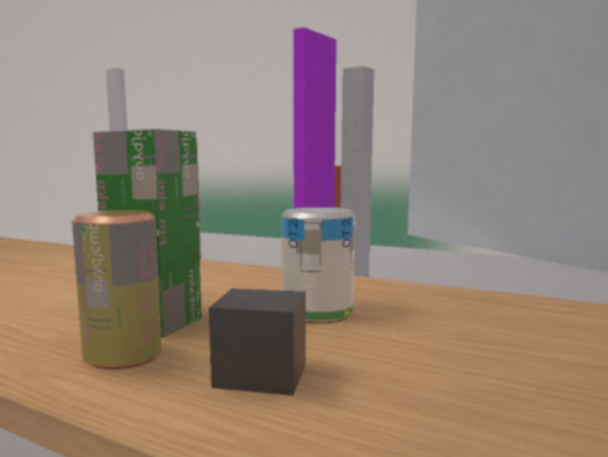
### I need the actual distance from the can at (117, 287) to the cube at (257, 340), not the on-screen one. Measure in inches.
Looks like 4.7 inches.

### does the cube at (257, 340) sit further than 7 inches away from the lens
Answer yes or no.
Yes

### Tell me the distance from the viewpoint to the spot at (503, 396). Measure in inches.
It's about 15.3 inches away.

